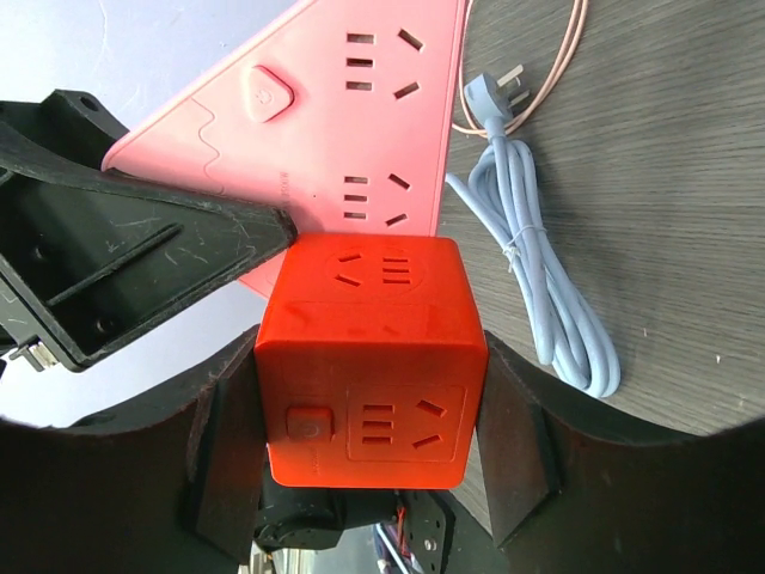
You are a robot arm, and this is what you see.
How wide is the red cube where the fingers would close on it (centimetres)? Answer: about 6 centimeters
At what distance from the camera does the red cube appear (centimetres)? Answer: about 11 centimeters
